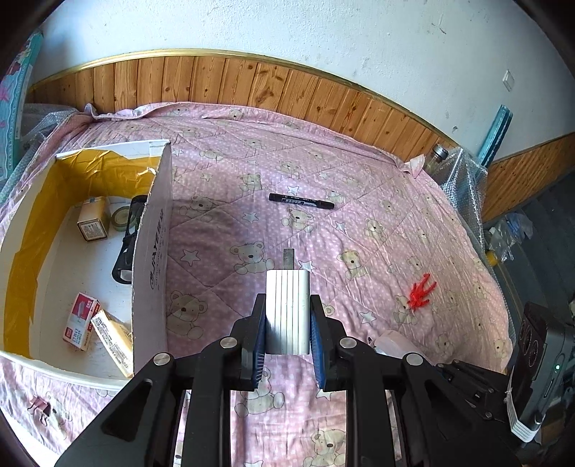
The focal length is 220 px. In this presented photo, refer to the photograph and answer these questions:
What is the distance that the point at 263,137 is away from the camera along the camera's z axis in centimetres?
57.4

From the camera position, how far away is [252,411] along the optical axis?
191 millimetres

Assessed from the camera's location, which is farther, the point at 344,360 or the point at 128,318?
the point at 128,318

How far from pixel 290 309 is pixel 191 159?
44.7 centimetres

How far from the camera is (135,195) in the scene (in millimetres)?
308

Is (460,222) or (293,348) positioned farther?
(460,222)

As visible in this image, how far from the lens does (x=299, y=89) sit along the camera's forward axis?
0.539 meters

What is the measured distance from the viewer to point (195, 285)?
0.270 metres

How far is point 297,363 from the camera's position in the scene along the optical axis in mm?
245

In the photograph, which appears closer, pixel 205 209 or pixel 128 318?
pixel 128 318

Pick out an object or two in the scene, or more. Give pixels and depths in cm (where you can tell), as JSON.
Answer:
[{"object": "cardboard box", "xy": [151, 252], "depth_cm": 19.1}, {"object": "small cartons", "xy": [81, 320]}]

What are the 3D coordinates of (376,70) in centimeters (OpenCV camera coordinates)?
(27.7, -53.9, 49.0)

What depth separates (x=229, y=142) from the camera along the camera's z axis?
0.509 m

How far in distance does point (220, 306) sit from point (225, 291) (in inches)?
0.88

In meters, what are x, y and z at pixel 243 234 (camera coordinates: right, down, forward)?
(-0.070, -0.014, 0.345)

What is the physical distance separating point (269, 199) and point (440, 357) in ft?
1.465

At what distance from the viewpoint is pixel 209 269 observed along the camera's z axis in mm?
292

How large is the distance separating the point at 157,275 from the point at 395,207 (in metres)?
0.568
